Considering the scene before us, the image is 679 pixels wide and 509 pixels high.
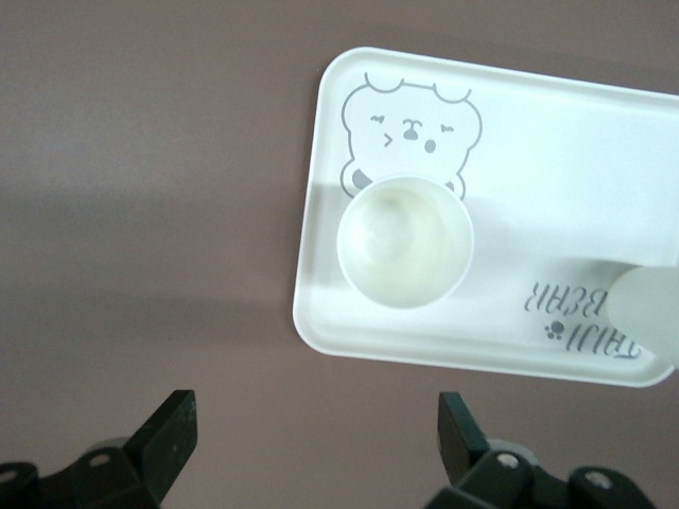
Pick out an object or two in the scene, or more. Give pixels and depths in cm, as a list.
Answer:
- cup (405, 240): 31.0 cm

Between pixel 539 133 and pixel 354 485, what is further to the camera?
pixel 354 485

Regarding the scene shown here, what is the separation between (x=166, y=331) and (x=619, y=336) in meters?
0.36

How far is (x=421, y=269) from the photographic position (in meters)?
0.30

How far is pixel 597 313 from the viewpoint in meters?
0.32

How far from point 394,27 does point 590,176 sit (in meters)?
0.18

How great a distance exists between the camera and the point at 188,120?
29.5cm

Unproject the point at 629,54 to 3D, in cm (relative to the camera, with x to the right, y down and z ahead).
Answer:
(21.0, -15.0, 29.9)

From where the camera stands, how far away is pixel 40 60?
11.27 inches

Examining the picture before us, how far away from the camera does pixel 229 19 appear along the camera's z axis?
0.941 feet

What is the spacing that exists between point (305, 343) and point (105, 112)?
22.3 cm

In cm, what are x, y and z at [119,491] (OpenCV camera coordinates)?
(-4.8, 5.0, 8.7)

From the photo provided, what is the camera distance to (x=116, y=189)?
30.0 centimetres

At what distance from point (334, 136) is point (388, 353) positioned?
0.17 m

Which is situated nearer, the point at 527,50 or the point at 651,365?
the point at 527,50

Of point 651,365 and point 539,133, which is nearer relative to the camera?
point 539,133

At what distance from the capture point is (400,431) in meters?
0.33

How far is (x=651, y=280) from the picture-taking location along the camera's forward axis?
0.937ft
